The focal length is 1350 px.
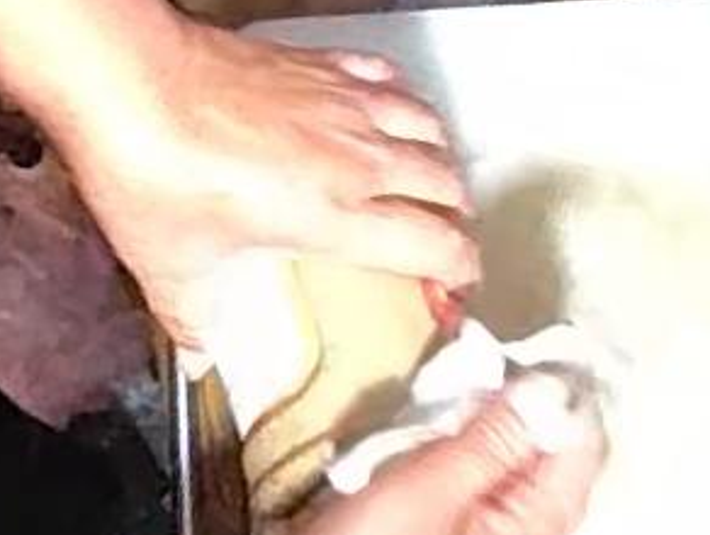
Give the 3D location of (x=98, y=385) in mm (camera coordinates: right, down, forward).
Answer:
(-237, 109, 1286)

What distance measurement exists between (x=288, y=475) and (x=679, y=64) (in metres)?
0.28

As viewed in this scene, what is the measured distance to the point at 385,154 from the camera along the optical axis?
0.46 m

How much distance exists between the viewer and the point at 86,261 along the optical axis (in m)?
1.24

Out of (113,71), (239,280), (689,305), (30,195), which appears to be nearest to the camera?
(113,71)

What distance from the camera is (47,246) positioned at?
123.3 cm

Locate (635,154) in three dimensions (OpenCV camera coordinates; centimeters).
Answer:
(12.3, -4.9, 58.5)

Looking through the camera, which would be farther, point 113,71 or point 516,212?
point 516,212

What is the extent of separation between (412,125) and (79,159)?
0.12m

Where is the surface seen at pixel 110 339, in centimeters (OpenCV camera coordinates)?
(-22.1, 6.5, 125.6)

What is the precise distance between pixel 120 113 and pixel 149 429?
0.94m

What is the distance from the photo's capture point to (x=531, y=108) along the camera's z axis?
599 millimetres

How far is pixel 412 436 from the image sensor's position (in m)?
0.41

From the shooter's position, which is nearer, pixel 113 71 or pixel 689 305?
pixel 113 71

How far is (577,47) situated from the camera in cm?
60.9

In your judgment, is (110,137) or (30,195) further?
(30,195)

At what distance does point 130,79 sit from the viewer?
0.41 metres

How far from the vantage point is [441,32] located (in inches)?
24.29

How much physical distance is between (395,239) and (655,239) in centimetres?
17.7

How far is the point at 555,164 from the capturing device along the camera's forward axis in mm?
590

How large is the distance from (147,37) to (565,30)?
0.26 meters

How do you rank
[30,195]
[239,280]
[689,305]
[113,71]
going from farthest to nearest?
[30,195] > [689,305] > [239,280] > [113,71]

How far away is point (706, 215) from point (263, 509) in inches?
9.46
